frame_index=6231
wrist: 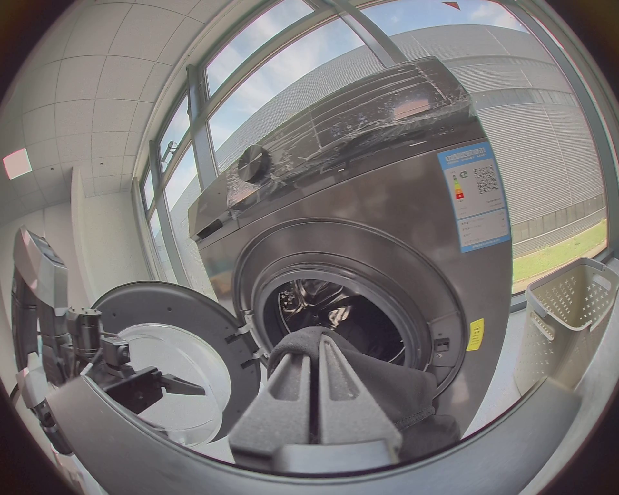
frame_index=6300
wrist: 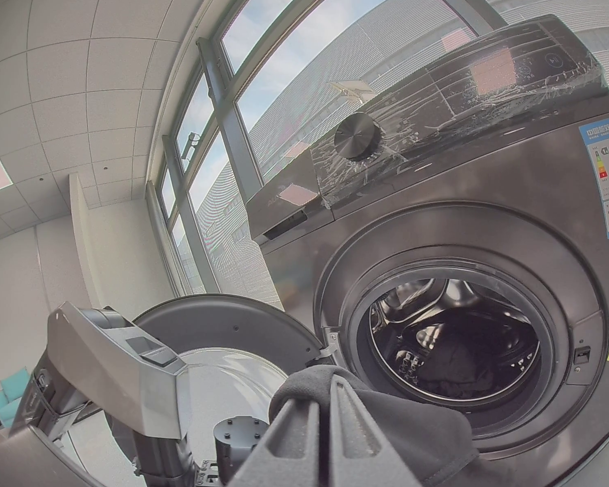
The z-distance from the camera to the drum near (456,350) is 35.5 centimeters.
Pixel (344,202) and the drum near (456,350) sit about 40.0 centimeters from each other.
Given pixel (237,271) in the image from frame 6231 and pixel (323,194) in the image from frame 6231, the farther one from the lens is pixel (237,271) in the image from frame 6231.
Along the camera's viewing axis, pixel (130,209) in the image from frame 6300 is 311.1 centimeters out.
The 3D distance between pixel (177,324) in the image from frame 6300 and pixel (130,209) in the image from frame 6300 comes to 407.5 centimeters.
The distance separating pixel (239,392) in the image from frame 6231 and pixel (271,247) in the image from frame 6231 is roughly 36.4 centimeters.
